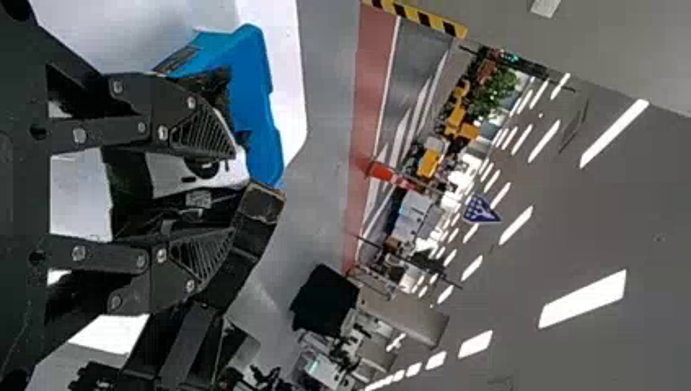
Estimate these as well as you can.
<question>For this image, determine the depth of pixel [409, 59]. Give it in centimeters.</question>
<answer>455.8 centimeters</answer>
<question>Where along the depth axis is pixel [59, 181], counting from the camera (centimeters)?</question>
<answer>37.0 centimeters</answer>
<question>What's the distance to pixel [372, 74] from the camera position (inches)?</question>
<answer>141.7 inches</answer>
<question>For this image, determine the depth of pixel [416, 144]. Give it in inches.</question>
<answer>331.8 inches</answer>
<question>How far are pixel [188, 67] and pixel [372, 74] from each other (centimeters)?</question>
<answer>343.2 centimeters</answer>
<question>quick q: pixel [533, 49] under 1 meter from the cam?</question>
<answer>no</answer>
